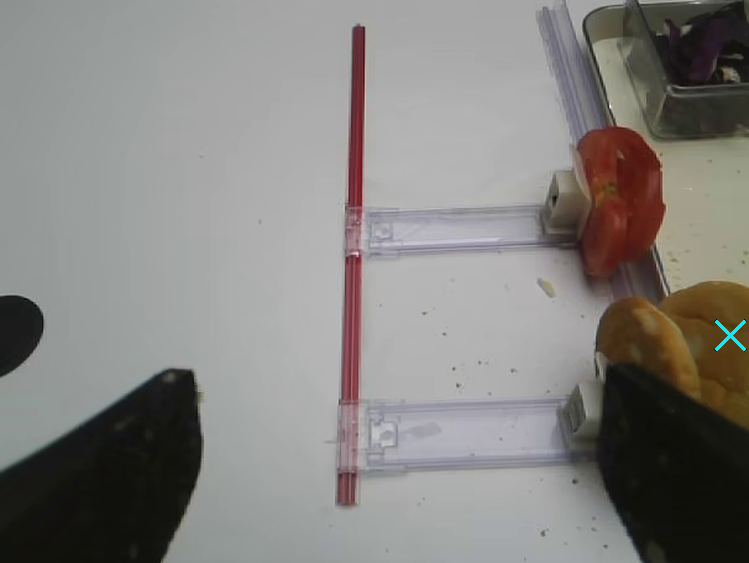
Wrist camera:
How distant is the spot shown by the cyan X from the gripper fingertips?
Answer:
About 20.7 cm.
